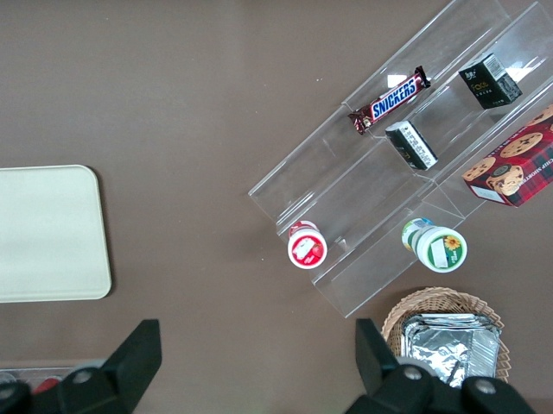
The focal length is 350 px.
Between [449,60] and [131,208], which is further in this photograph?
[131,208]

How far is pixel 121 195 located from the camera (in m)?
0.616

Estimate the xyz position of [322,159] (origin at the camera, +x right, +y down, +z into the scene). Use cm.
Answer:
(7.1, -7.9, 60.0)

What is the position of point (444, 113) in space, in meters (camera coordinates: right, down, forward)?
(0.274, -0.154, 0.580)

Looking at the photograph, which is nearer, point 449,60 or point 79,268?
point 449,60

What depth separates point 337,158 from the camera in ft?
1.967

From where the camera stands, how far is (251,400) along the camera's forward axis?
2.223 feet

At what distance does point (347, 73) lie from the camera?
575 millimetres

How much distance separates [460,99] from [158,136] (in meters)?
0.514

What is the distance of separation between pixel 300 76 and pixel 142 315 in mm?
540

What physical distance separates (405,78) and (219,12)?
12.60 inches

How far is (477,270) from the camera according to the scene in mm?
628

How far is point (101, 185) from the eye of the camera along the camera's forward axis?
61.2 centimetres

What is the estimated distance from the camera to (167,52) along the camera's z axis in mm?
572

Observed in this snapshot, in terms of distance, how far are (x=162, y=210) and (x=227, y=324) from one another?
24.9 centimetres

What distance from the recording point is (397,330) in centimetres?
62.5

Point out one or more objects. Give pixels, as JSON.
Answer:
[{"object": "beige tray", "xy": [47, 233]}]
